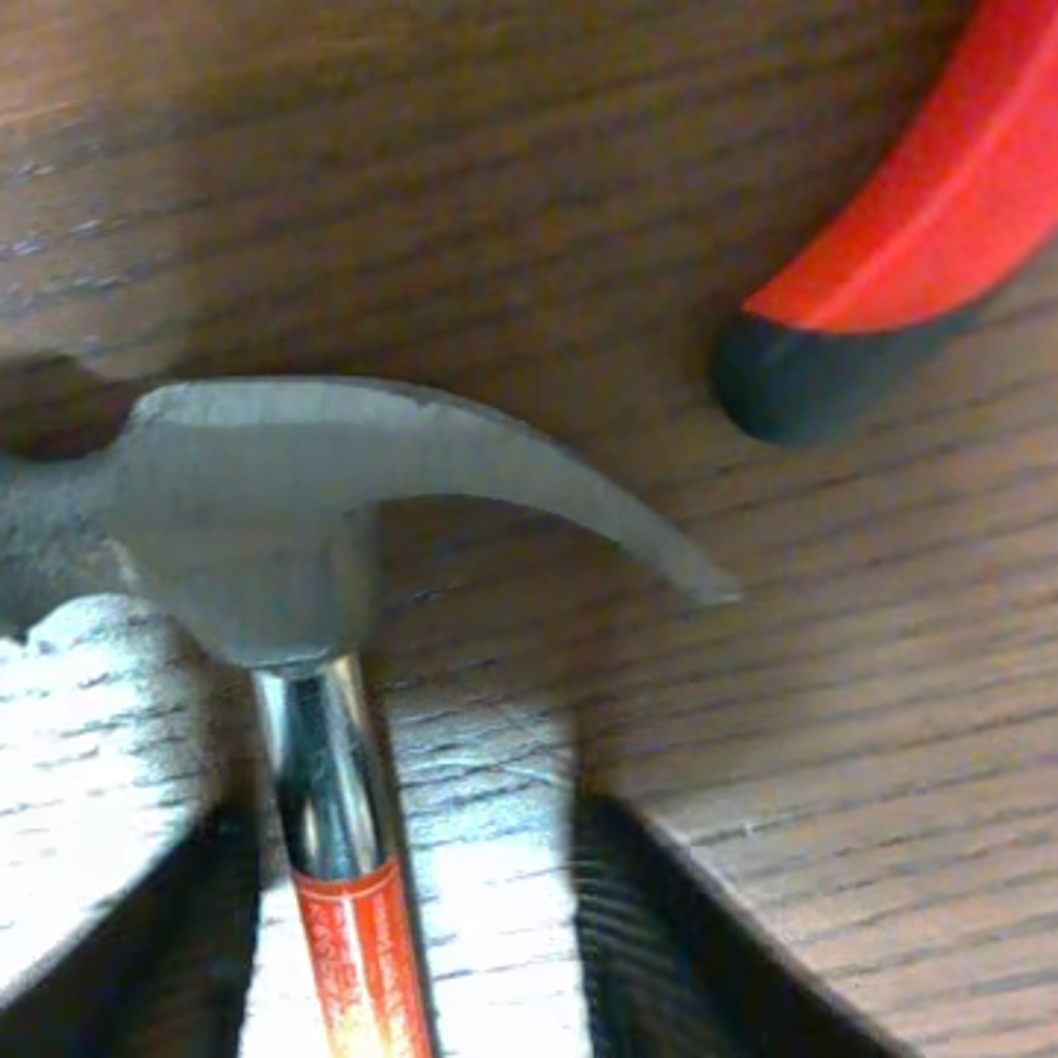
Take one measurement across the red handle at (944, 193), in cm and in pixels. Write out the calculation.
True span ≈ 1.3 cm
Edge pixels: (891, 150), (1026, 258)
Span in the image = √((1026 − 891)² + (258 − 150)²) = 173 px
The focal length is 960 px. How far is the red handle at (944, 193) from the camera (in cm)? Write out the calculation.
Distance = focal length × true span ÷ span in the image = 960 × 1.3 ÷ 173 = 7.2 cm
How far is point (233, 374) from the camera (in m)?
0.08
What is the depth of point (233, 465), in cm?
7.5
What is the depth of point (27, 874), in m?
0.10
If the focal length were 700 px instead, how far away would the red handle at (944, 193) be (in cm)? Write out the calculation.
Distance = focal length × true span ÷ span in the image = 700 × 1.3 ÷ 173 = 5.3 cm
